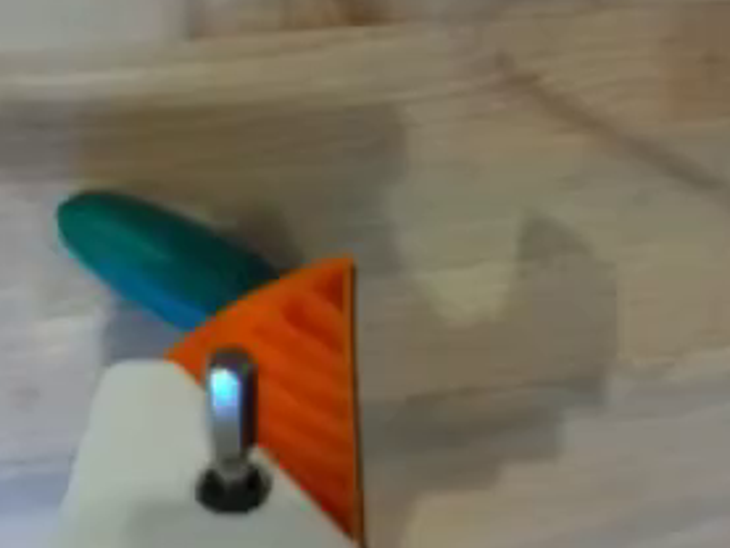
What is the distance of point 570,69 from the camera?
36.4 centimetres

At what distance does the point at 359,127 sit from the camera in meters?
0.347

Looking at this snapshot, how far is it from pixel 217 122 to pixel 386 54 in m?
0.066

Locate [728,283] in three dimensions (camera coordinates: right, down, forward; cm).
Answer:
(14.5, 0.4, 38.3)

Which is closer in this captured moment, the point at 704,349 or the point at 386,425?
the point at 386,425

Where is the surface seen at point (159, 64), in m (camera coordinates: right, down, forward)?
(-0.071, -0.072, 0.330)

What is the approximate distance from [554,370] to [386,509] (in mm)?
83

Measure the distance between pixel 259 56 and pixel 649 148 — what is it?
6.08 inches

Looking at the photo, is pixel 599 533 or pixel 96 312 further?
pixel 599 533

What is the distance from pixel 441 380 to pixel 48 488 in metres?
0.144

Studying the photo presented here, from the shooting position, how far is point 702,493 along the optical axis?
0.386 metres

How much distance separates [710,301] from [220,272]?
0.651ft

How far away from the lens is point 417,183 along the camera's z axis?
0.352 metres

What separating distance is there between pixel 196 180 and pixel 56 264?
0.055 metres

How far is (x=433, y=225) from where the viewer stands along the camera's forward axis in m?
0.355

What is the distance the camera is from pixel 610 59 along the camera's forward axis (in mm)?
367

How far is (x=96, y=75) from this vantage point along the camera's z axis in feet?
1.066

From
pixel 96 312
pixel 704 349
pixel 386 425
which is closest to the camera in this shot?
pixel 96 312

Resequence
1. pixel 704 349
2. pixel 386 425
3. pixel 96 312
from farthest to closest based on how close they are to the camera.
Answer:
pixel 704 349
pixel 386 425
pixel 96 312

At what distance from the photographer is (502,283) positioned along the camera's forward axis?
362 millimetres

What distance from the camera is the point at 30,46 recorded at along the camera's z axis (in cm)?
32.0

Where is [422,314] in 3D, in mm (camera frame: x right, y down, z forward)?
(21, 15, 355)

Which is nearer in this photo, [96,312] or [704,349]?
[96,312]
